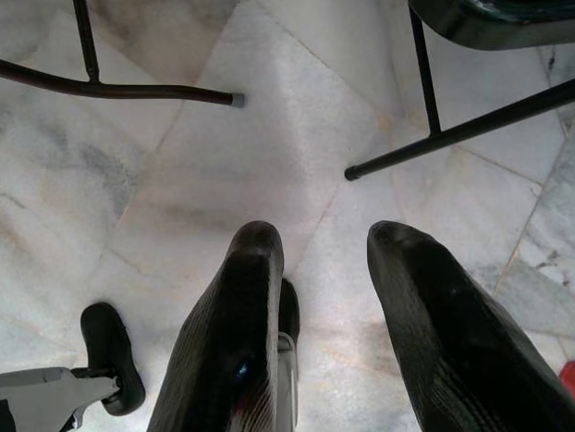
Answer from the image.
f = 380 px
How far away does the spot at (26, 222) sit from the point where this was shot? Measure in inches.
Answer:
27.0 inches.
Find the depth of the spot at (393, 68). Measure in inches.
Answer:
26.7 inches.
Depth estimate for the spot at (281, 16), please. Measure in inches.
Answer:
27.3 inches.
